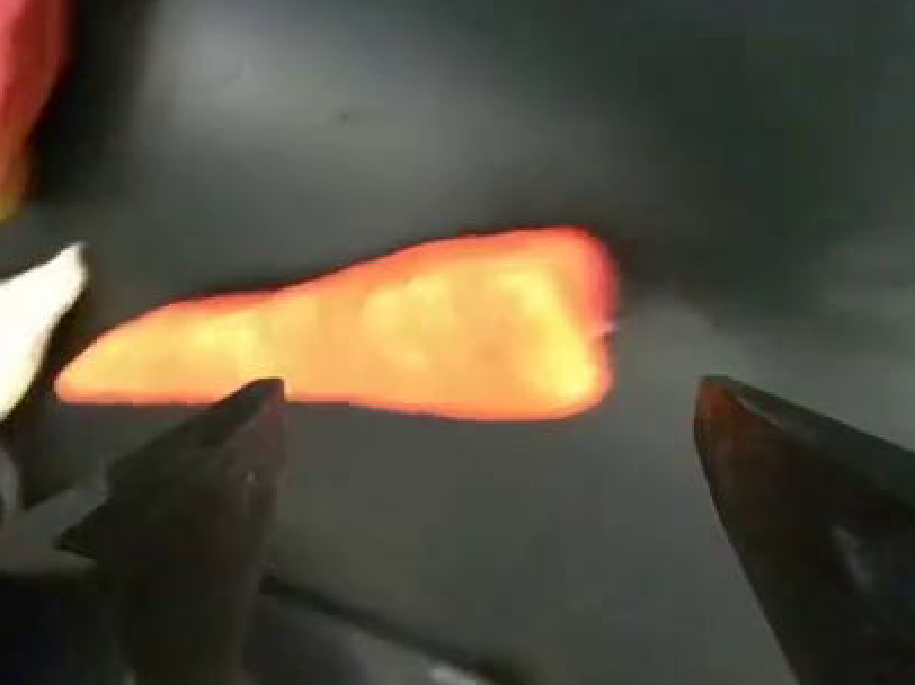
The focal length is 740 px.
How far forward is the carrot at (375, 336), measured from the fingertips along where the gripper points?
4.6 cm
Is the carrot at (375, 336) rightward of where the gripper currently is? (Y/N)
N
